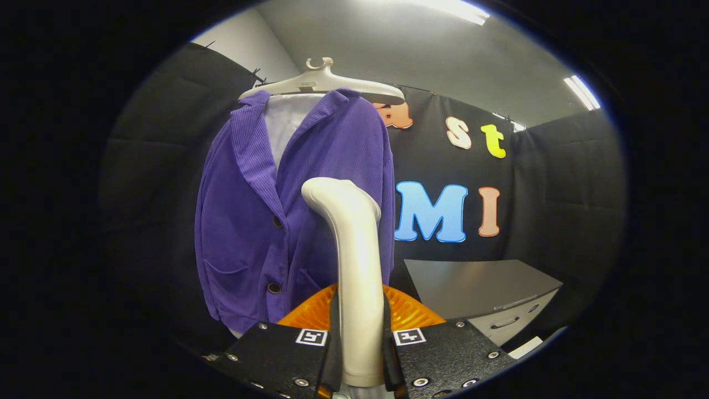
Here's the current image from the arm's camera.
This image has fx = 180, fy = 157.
the depth at the purple corduroy jacket seen at (x=260, y=221)? Tell me briefly. Answer: Approximately 235 millimeters.
Measured from the camera, is the point at (x=392, y=223) farther than the cream plastic steamer wand seen at (x=354, y=266)? (Y/N) Answer: Y
how far apart the point at (x=391, y=187) and the cream plastic steamer wand seen at (x=354, y=266)
Answer in a sentence. Answer: My estimate is 198 millimeters.
Tell me the distance from the viewpoint to the point at (x=275, y=234). Tell me briefly. Answer: Maybe 232 millimeters.
i need the depth for the point at (x=459, y=112)
Answer in a sentence. Answer: The depth is 844 millimeters.
From where this photo was taken, how far away is the point at (x=239, y=149)? Tell me briefly. Answer: Depth: 226 millimeters.
Is the point at (x=391, y=187) more remote from the camera than the point at (x=486, y=251)? (Y/N) Answer: N
Judging from the image, how far is the point at (x=459, y=112) from the purple corduroy jacket seen at (x=260, y=221)? Tell me briefly. Answer: About 1182 millimeters apart.
